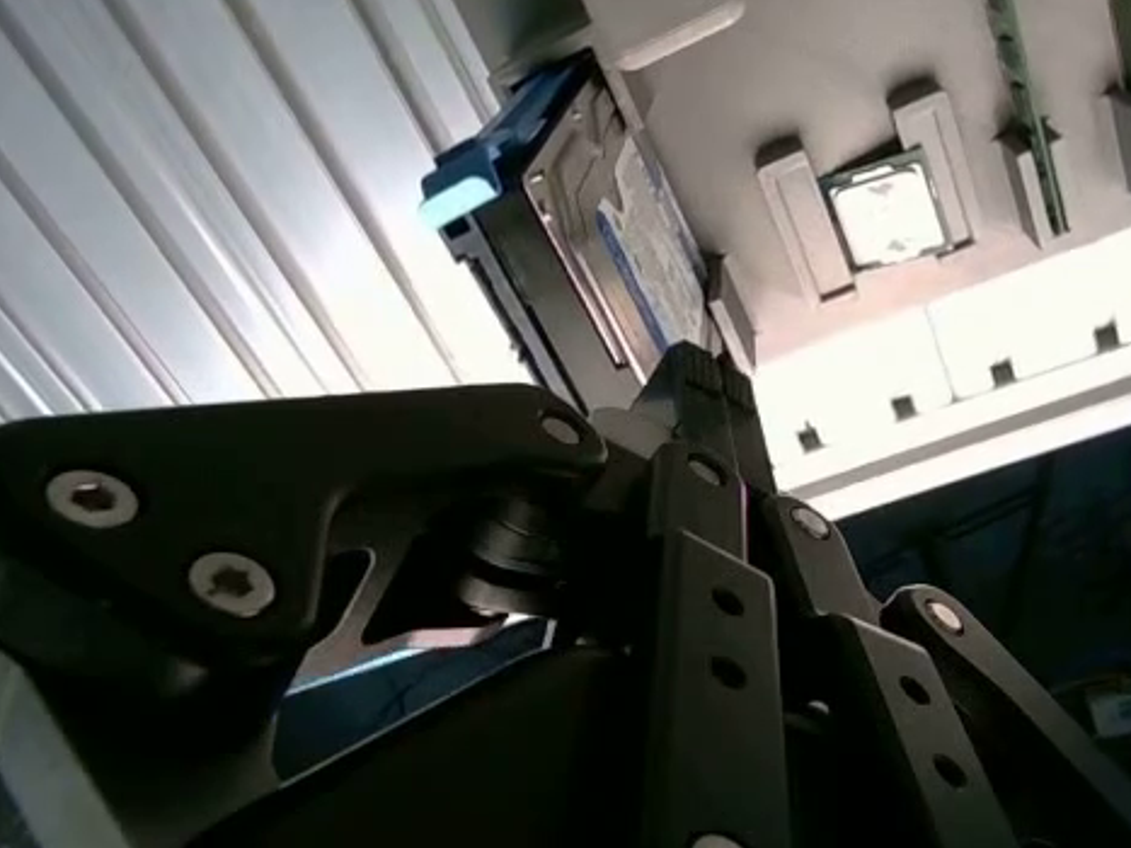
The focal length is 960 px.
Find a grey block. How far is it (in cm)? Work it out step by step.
Location: (785, 178)
Edge pixels: (775, 148), (832, 295)
Size in pixels = sqrt((832 - 775)^2 + (295 - 148)^2) = 158 px
Physical size: about 5.6 cm
Distance from the camera = focal length * physical size / size in pixels = 960 * 5.6 / 158 = 34.0 cm
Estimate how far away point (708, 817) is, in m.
0.070
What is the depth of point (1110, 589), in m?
1.412
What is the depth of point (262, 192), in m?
0.356
